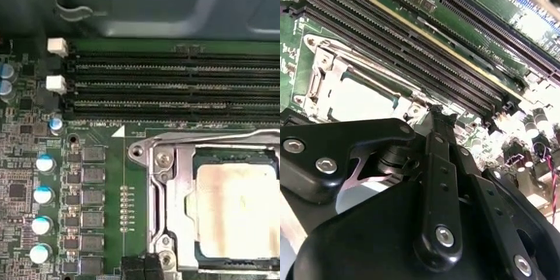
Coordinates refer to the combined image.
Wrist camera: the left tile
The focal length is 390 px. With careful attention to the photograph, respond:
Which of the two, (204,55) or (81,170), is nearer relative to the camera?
(81,170)

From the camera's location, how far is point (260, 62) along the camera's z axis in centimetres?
20.6

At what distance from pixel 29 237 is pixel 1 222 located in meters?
0.015

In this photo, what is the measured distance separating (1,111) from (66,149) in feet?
0.128

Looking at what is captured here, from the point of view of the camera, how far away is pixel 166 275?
178 millimetres

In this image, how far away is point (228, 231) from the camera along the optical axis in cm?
18.1

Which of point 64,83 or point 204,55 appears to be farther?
point 204,55

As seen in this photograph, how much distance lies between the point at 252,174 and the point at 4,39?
0.145 metres

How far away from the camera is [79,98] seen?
0.193m

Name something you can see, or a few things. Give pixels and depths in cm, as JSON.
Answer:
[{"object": "motherboard", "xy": [14, 175], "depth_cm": 18.6}, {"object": "cpu cover", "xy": [172, 205], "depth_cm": 18.3}]

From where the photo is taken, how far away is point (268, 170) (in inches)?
7.43

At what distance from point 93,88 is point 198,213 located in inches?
3.13

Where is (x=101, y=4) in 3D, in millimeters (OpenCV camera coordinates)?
(-19, -66, 185)

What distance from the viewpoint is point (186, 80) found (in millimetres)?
201

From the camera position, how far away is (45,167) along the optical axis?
180 mm

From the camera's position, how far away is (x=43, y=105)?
178 mm

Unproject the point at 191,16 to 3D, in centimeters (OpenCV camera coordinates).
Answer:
(2.6, -6.3, 19.6)
